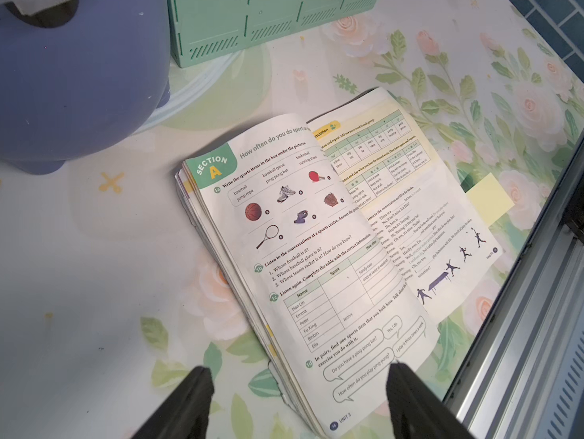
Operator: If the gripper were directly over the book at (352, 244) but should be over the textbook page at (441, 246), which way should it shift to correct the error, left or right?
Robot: right
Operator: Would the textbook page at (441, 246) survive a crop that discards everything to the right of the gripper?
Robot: no
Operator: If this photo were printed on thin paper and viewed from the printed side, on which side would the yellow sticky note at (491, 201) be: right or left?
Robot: right
